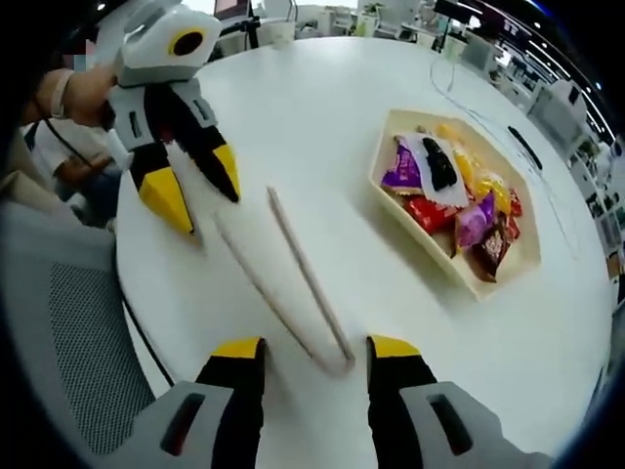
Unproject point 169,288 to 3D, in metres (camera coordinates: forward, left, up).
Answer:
(0.136, 0.120, -0.038)

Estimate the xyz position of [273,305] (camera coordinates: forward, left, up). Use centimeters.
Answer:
(13.3, 2.8, -4.3)

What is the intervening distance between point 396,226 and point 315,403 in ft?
0.472

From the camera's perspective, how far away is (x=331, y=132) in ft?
0.654

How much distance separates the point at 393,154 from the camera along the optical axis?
6.31 inches

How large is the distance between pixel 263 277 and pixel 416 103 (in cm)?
32.3

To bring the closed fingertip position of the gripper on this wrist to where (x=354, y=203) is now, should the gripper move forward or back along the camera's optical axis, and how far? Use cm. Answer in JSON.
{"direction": "forward", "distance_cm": 3.6}

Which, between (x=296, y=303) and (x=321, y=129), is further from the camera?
(x=321, y=129)

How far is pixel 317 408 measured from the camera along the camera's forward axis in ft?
0.344

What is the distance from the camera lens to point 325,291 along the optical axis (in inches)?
5.39

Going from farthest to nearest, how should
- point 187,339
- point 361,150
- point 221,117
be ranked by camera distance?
point 221,117 → point 361,150 → point 187,339

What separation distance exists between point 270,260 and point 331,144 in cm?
13.0

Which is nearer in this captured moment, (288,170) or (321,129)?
(288,170)

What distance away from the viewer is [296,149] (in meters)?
0.188

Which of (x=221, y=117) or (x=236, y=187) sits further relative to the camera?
(x=221, y=117)

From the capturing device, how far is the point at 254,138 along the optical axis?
0.198 m

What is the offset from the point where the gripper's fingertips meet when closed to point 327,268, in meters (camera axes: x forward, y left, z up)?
(0.016, 0.003, 0.037)

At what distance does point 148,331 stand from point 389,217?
8.89 inches

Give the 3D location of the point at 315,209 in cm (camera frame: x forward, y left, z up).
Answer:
(16.1, 0.0, 2.5)

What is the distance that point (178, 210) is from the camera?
0.109 m

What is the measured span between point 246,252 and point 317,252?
53 millimetres

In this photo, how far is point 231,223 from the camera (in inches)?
6.20

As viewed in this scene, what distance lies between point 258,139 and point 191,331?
194mm

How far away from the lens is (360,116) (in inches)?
8.39

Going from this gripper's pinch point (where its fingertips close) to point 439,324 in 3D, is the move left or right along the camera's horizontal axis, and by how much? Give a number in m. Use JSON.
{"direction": "right", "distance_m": 0.081}

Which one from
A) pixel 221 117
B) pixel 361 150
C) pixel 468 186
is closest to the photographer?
pixel 468 186

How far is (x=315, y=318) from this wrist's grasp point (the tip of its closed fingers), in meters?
0.013
